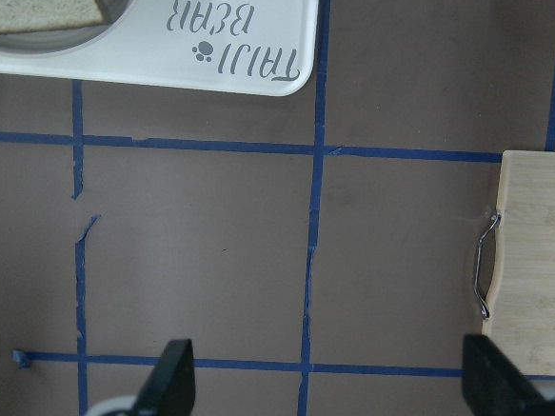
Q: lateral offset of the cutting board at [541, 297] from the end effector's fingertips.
0.246 m to the right
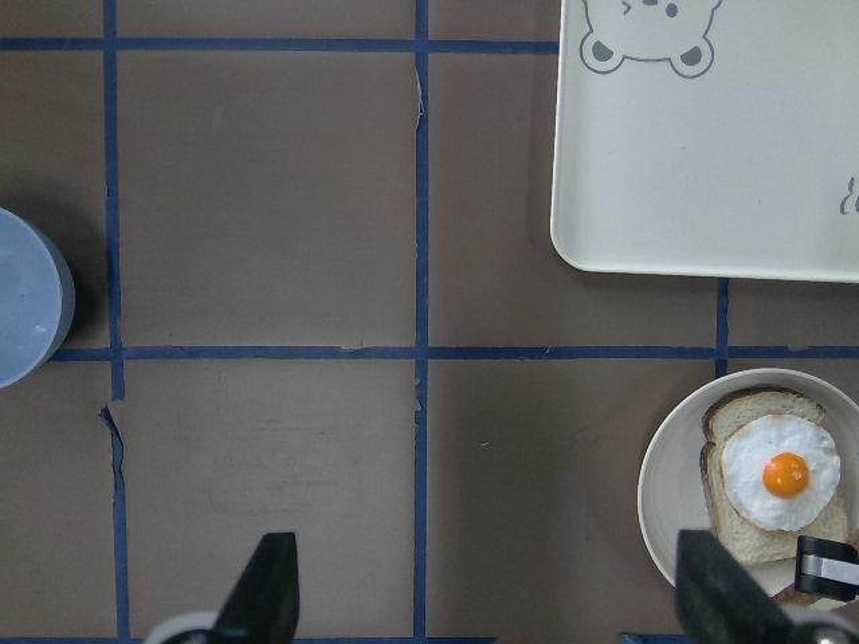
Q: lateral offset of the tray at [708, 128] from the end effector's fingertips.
0.199 m to the right
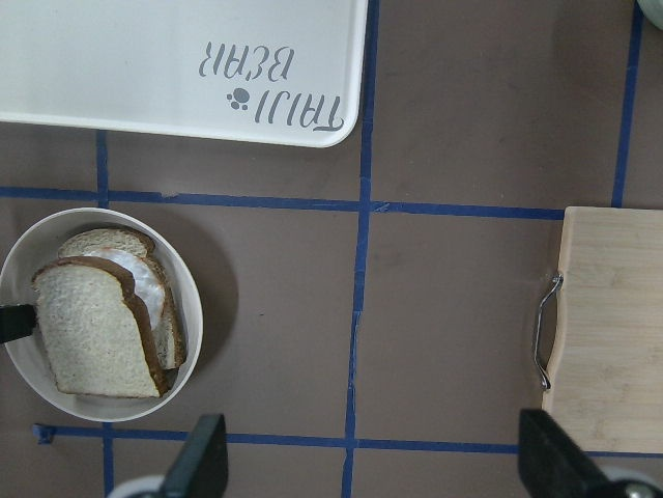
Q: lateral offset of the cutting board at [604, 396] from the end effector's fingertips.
0.248 m to the right
